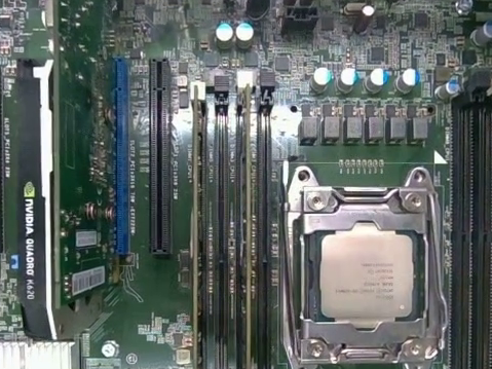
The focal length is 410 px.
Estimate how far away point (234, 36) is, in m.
0.19
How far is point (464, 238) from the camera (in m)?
0.19
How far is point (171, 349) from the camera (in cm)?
19.6
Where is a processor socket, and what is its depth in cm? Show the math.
Location: (362, 272)
Edge pixels: (363, 187), (363, 362)
Size in the image = 362 − 187 = 175 px
Real size ≈ 8.3 cm
Distance from the camera = focal length × real size ÷ size in the image = 410 × 8.3 ÷ 175 = 19.4 cm
